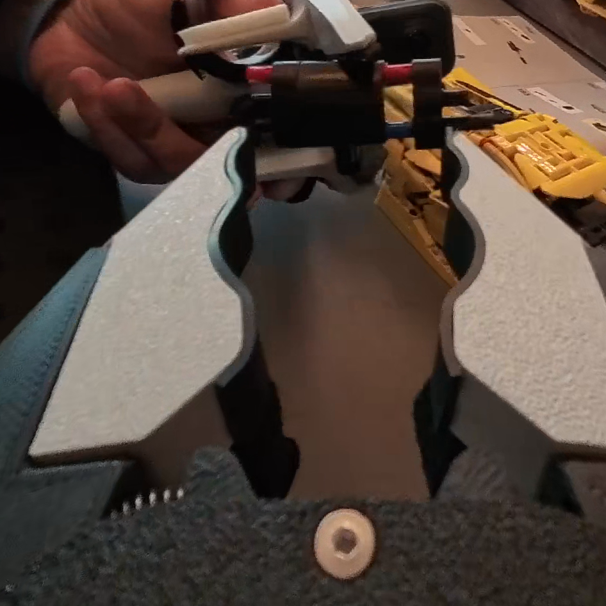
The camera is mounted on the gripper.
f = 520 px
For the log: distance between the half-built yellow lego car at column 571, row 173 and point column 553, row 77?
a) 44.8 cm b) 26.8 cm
b
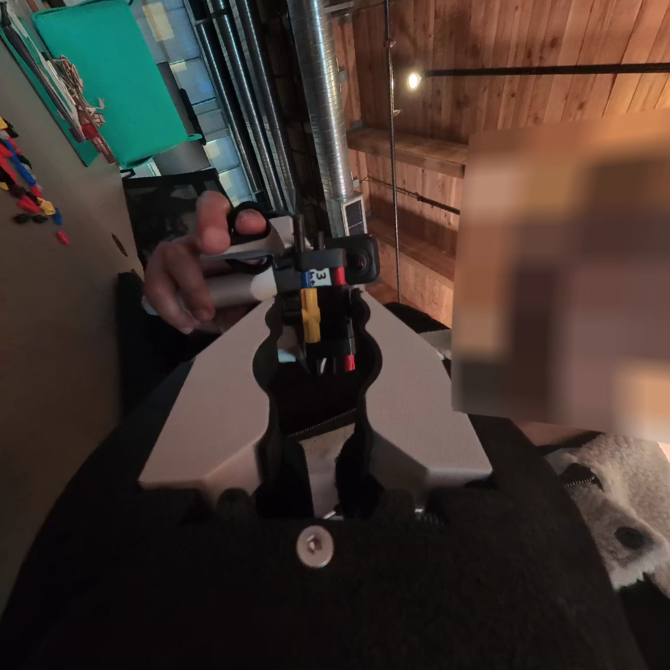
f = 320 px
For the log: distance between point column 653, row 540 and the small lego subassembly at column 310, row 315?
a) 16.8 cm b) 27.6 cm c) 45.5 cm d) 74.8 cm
b
